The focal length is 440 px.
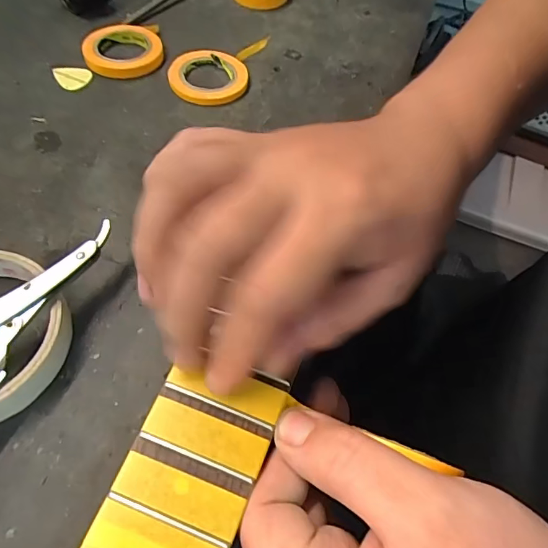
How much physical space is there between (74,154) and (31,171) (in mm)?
27

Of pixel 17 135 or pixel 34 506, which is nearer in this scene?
pixel 34 506

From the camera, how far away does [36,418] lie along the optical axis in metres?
0.201

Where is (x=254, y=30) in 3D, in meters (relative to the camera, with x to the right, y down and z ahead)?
(-0.017, -0.215, 0.392)

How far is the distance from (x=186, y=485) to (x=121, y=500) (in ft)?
0.077

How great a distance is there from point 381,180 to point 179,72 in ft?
0.752

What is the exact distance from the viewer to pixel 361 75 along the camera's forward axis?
35.7 cm

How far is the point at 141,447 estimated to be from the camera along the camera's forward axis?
0.173 meters

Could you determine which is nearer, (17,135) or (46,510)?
(46,510)

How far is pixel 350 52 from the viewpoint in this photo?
14.76 inches

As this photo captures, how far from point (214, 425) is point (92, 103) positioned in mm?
251

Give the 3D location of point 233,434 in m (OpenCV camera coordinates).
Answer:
(-0.016, 0.065, 0.179)

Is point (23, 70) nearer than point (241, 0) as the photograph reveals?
Yes

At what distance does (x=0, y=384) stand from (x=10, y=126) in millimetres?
192

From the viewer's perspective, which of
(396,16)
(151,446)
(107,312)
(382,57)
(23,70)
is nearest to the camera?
(151,446)

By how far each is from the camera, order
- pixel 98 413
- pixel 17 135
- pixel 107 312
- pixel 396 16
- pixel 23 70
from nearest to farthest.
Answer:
1. pixel 98 413
2. pixel 107 312
3. pixel 17 135
4. pixel 23 70
5. pixel 396 16

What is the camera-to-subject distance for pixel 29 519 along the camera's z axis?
0.180 meters

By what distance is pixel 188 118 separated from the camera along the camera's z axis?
0.318 meters

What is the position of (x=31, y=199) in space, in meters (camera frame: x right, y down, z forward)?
(-0.145, -0.044, 0.266)

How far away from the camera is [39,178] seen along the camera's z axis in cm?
27.6

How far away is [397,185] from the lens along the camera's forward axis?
0.169m

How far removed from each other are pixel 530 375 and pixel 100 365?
0.220m

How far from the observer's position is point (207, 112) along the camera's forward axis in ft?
1.054
